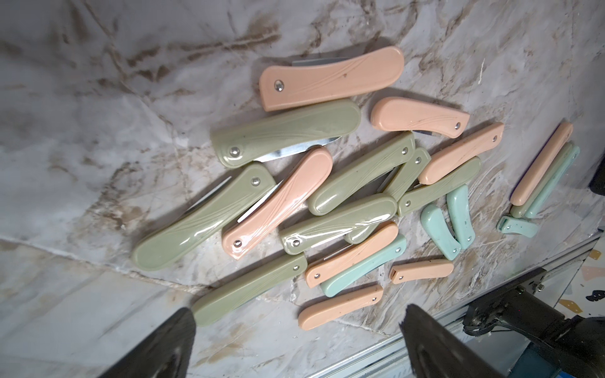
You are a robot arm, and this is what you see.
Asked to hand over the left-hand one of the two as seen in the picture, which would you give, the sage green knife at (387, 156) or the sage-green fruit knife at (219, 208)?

The sage-green fruit knife.

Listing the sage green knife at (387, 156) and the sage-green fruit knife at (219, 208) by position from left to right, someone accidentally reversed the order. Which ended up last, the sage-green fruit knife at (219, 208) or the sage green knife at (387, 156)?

The sage-green fruit knife.

